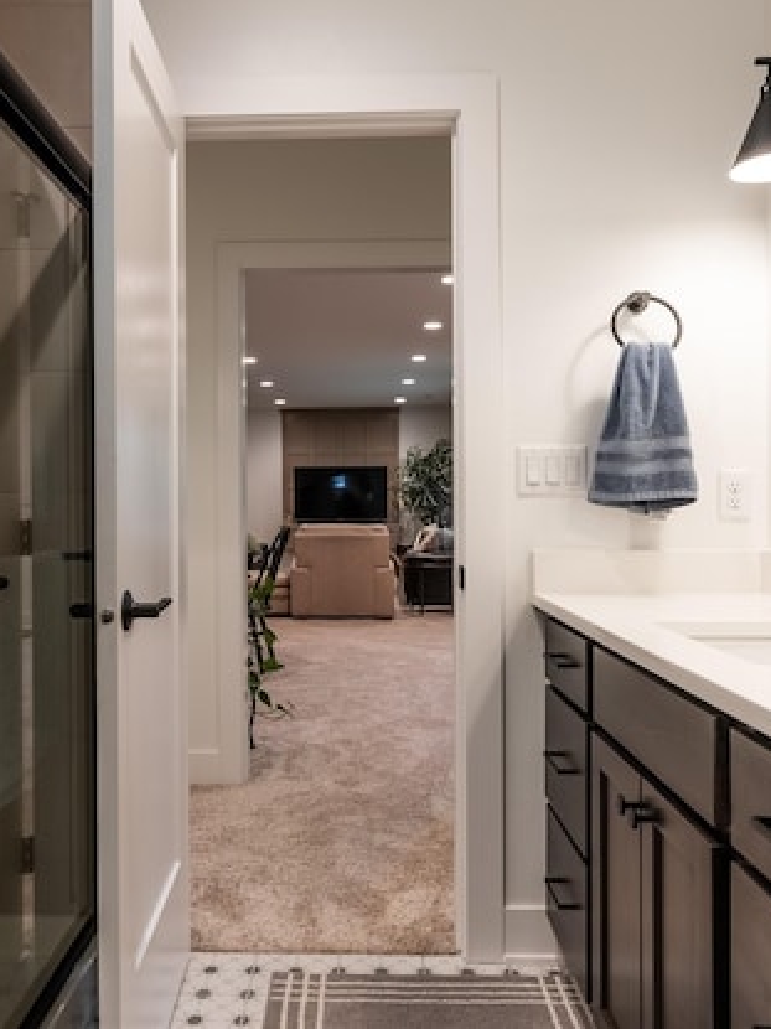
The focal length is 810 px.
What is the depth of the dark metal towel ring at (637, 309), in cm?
200.6
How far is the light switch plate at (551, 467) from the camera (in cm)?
202.0
